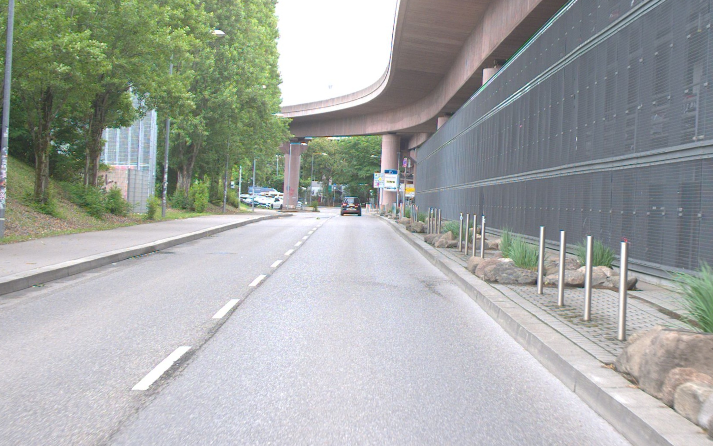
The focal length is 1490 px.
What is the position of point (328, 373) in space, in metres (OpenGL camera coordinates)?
(-0.23, -1.24, -12.42)

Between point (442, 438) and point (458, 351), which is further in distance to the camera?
point (458, 351)

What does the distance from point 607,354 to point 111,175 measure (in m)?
48.2

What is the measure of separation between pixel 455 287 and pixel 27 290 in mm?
6524

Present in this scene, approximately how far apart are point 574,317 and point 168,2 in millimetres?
33943

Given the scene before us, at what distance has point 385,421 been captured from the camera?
32.8 ft

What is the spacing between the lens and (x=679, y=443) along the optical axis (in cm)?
824

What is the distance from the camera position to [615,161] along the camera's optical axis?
29.3m

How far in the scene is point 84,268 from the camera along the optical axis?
25741 millimetres

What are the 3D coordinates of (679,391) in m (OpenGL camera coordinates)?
(2.04, -1.06, -9.41)

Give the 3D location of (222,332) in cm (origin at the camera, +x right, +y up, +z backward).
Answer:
(-142, -115, -1580)

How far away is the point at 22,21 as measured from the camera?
126 ft

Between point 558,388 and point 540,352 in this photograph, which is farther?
point 540,352

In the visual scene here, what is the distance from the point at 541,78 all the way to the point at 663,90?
19303mm

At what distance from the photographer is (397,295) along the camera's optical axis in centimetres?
2115

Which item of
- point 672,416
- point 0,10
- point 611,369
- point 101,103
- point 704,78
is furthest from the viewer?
point 101,103

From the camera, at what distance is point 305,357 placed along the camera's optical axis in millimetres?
13611

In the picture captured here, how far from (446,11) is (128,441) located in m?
65.6

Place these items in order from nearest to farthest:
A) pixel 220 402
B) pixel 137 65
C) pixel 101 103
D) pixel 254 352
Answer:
1. pixel 220 402
2. pixel 254 352
3. pixel 137 65
4. pixel 101 103

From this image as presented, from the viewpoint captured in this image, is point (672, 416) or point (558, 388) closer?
point (672, 416)

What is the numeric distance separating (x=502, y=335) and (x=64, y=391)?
5.94 metres

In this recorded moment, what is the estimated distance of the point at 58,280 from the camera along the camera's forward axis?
924 inches

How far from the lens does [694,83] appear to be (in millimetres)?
22323
